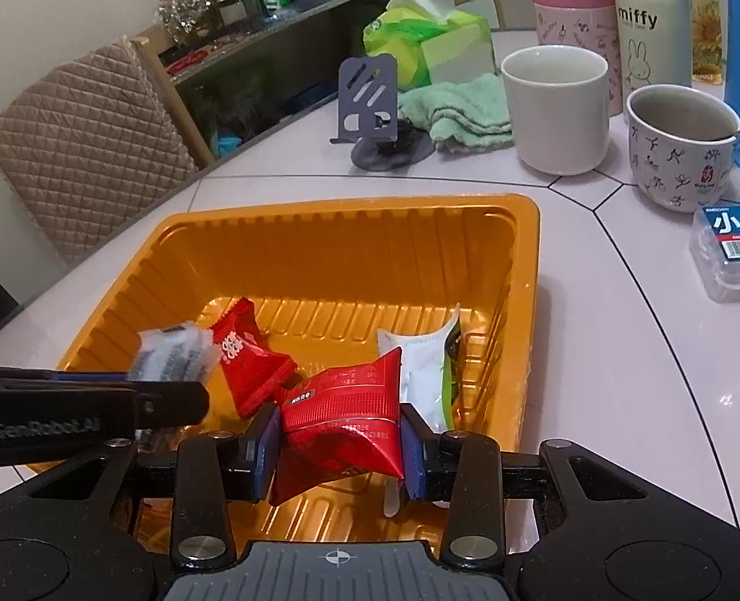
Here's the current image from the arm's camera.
Looking at this photo, what's the depth of the white round table near (617, 320), in millimeters?
Answer:
242mm
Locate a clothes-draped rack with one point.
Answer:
I don't see a clothes-draped rack.
Do you have the quilted cover in sight? Write 1 for yes and 0 for no.
Answer:
1
How far is the spot at (142, 203) from where the picture was taken, in millimeters?
Answer:
1012mm
If I'm looking through this camera, how far away is the spot at (374, 493), in millimeters?
Answer:
215mm
Along the viewing direction, how far away is the tissue box, in millimeters?
Answer:
423mm
